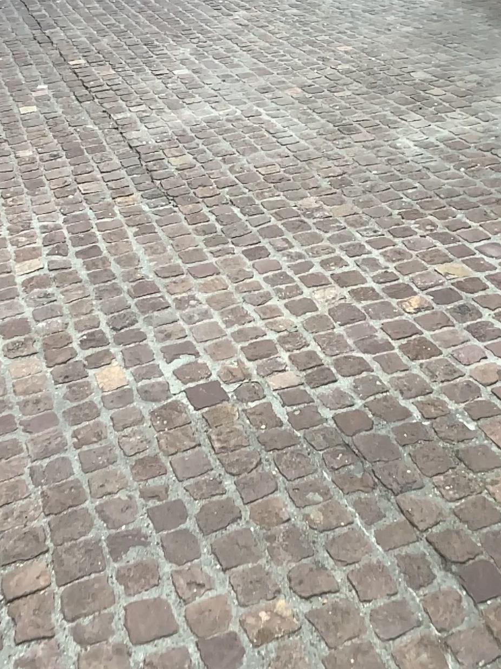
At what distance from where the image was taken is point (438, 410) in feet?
7.32

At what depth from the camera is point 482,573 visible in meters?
1.79

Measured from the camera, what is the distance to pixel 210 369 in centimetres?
244

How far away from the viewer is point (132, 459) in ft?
7.06

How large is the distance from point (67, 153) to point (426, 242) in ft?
5.95

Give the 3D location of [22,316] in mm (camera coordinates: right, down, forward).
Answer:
(-729, -58, 2764)

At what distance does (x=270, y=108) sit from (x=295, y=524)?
110 inches

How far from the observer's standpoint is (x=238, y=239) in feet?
10.1

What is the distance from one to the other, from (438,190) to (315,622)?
6.83 feet

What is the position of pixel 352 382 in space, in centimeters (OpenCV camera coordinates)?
(28, 13, 235)

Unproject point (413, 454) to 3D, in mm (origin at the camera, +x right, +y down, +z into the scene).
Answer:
(390, 287, 2096)

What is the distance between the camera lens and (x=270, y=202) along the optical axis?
3327 millimetres

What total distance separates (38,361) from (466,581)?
1373mm

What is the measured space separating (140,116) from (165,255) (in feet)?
5.02

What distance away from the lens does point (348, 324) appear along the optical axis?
2.58 m

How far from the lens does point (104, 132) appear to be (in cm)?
413

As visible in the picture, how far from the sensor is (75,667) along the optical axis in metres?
1.67

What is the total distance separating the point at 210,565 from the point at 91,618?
10.3 inches
